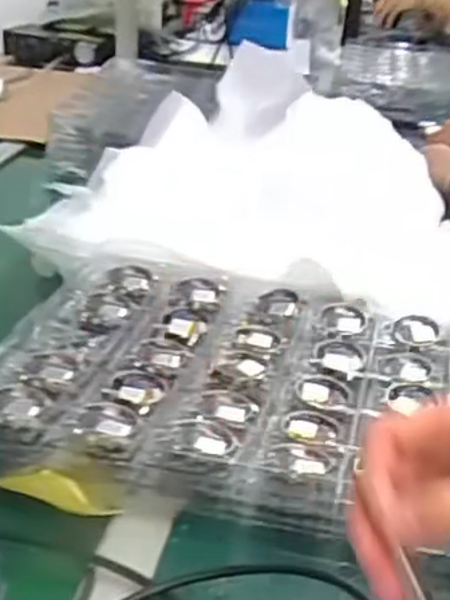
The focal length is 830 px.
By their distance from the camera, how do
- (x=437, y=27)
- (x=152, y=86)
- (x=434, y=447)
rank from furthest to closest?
(x=437, y=27) → (x=152, y=86) → (x=434, y=447)

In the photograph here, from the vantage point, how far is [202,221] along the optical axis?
114.6 cm

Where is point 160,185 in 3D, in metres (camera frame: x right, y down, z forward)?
(-0.084, -0.148, 1.106)

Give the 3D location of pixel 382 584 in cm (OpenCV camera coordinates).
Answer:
(6.7, 12.2, 34.6)

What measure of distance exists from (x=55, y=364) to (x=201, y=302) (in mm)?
167

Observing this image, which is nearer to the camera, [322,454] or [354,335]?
[322,454]

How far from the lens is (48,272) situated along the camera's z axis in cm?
93.5

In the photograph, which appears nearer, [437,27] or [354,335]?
[354,335]

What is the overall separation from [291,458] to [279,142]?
0.540 m

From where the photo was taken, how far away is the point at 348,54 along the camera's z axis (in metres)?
1.837

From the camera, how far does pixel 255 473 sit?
54.8cm

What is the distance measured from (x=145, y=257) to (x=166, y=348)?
14.9cm

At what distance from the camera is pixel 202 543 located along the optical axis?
0.562 metres

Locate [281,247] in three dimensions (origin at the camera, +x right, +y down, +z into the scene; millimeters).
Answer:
(80, -73, 1167)

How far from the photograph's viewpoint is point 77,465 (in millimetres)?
567

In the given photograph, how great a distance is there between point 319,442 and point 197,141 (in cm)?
56.9

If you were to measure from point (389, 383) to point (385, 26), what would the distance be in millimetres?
1597

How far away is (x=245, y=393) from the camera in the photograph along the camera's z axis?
65.2 centimetres

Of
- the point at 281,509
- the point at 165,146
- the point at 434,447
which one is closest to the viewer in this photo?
the point at 434,447

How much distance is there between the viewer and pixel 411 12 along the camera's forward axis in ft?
7.014

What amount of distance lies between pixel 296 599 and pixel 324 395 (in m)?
0.195

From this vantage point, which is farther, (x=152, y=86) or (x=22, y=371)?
(x=152, y=86)

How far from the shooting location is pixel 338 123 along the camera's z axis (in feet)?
3.383
